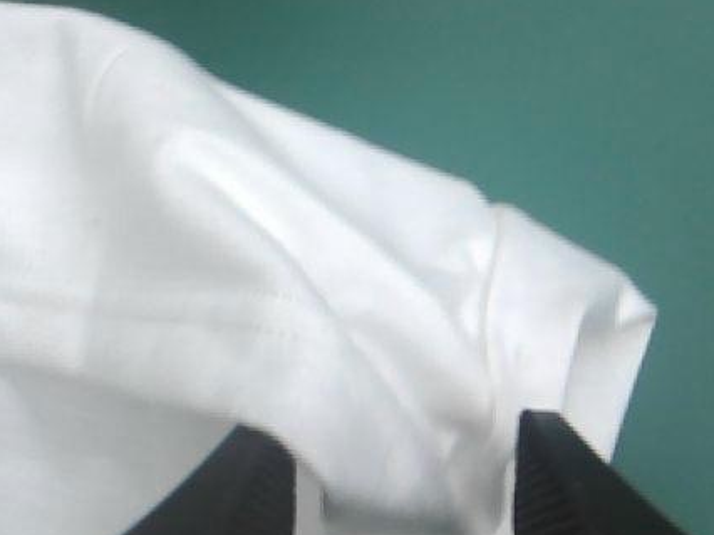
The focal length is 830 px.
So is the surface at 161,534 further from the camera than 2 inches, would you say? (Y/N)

Y.

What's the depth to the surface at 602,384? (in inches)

7.5 inches or so.

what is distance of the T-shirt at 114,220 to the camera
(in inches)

Maybe 7.1 inches.

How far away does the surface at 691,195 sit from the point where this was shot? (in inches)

I'd estimate 8.0 inches.

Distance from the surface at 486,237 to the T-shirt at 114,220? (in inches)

Around 3.2 inches, point to point.

